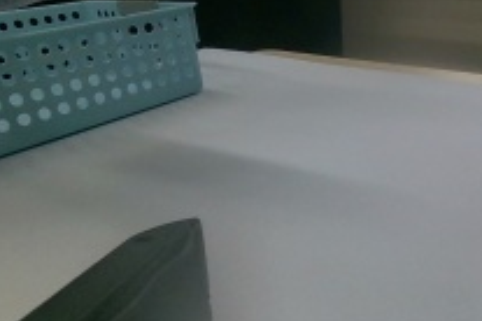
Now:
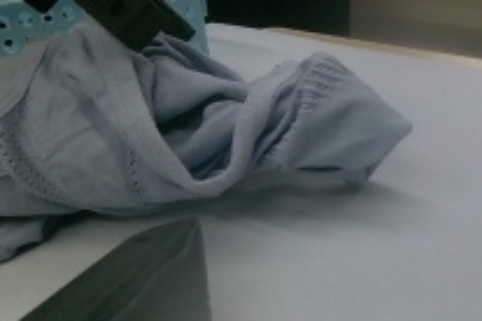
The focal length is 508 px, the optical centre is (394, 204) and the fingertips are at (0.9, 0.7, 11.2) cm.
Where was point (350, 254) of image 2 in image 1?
[347, 257]
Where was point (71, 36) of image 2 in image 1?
[66, 67]
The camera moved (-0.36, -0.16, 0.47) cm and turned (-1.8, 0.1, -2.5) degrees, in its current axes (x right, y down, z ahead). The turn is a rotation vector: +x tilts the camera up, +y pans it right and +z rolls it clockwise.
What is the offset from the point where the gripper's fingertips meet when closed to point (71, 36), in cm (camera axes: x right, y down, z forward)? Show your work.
Match in image 1: (66, 67)
Lens distortion: small
Corrected for the turn = (66, 67) rotated by (1.8, -0.1, 2.5) degrees = (68, 35)
Shift in x = 68 - 71 = -3 px, too small to triangulate
Depth: about 23.6 cm
Right of the camera: about -15.2 cm
Down from the camera: about -7.9 cm
From the fingertips = (right, down, depth) - fingertips = (-15.2, -7.9, 23.6) - (0.9, 0.7, 11.2) = (-16.1, -8.6, 12.4) cm
Would the fingertips close on that exact spot? no
